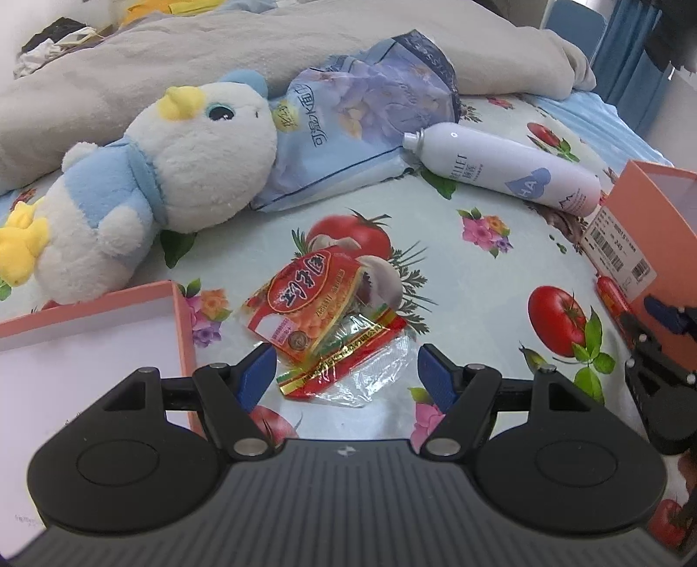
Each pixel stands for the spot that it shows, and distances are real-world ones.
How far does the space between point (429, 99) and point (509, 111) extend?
0.279 metres

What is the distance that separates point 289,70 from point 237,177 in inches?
8.22

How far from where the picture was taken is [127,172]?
0.174m

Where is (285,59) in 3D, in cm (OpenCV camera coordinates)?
(-7.6, -26.0, 32.8)

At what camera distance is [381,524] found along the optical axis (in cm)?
4.0

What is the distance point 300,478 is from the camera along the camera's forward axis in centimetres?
5.1

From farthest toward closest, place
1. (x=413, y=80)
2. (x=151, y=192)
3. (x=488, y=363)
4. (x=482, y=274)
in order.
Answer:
(x=413, y=80) → (x=482, y=274) → (x=488, y=363) → (x=151, y=192)

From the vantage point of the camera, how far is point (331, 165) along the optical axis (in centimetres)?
27.8

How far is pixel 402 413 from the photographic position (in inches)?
7.24

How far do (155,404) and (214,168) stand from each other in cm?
16.7

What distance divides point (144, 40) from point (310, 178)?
15.95 inches

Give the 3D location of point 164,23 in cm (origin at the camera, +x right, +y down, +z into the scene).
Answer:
(-33.7, -45.8, 38.8)

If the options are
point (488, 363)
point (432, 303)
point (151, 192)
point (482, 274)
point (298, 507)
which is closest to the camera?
point (298, 507)

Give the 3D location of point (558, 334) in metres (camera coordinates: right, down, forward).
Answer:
(0.173, 0.050, 0.225)

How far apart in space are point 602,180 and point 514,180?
261mm

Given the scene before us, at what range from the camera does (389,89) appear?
0.281 meters

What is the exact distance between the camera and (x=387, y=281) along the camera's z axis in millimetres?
242

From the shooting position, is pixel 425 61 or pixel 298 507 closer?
pixel 298 507

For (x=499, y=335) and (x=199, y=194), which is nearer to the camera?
(x=199, y=194)

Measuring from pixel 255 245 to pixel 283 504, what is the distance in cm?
22.4

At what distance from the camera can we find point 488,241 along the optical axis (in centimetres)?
27.8

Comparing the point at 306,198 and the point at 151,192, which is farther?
the point at 306,198

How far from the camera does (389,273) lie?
246mm
